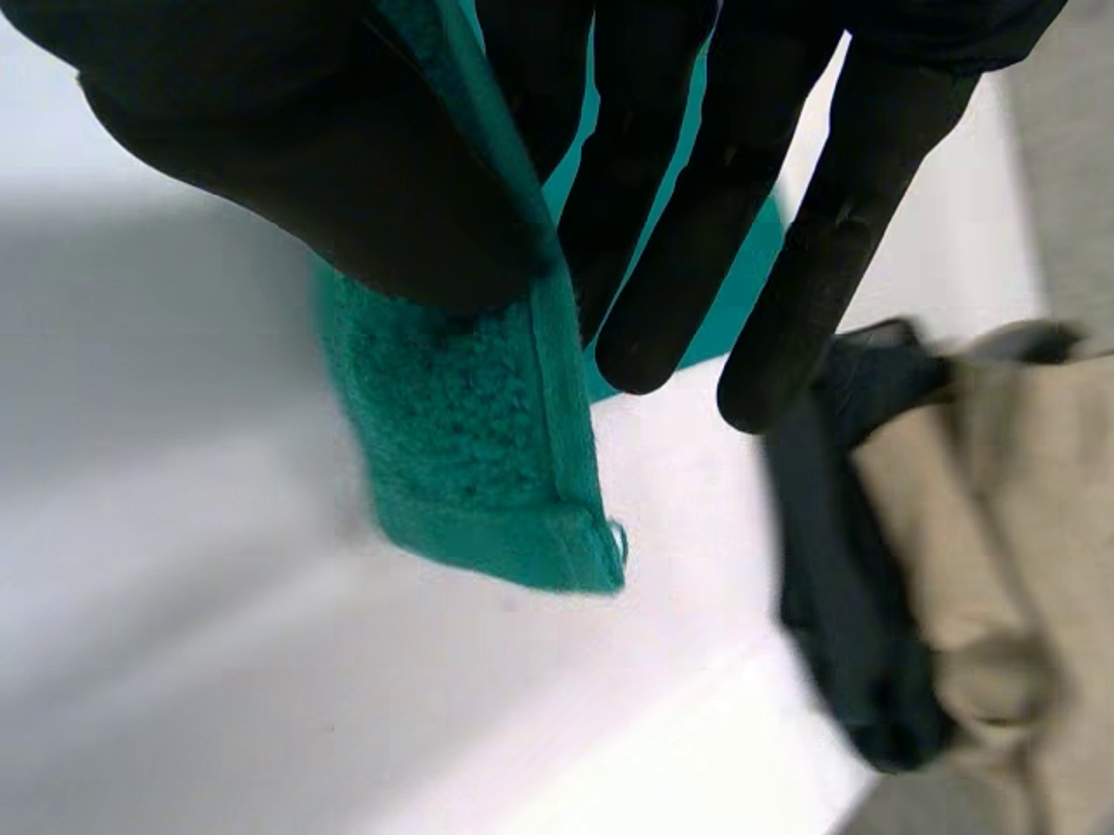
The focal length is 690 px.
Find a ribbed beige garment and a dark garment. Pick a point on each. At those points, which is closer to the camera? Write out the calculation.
Ribbed beige garment: at (987, 482), depth ≈ 30.3 cm
Dark garment: at (845, 607), depth ≈ 34.4 cm
Compare the depths: 30.3 < 34.4
Closer: ribbed beige garment
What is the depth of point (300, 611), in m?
0.220
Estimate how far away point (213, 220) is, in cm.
21.2
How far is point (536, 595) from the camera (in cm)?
27.4
